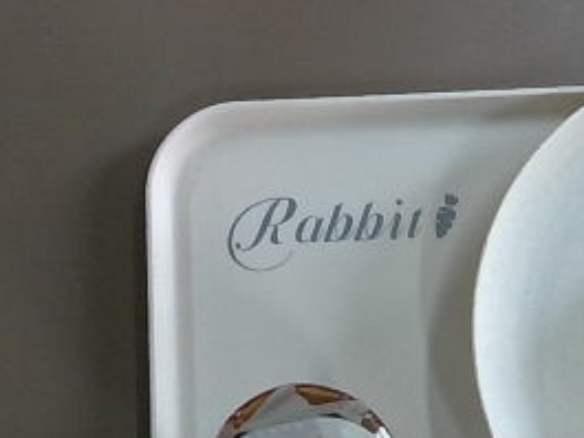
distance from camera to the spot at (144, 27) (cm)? Roughly 39.6 cm.
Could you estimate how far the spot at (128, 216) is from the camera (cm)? Roughly 38.7 cm.
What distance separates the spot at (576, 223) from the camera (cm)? Roughly 38.3 cm.
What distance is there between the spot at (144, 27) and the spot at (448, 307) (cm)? Roughly 15.9 cm.
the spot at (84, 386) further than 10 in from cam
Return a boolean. True
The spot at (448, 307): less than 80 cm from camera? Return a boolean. True
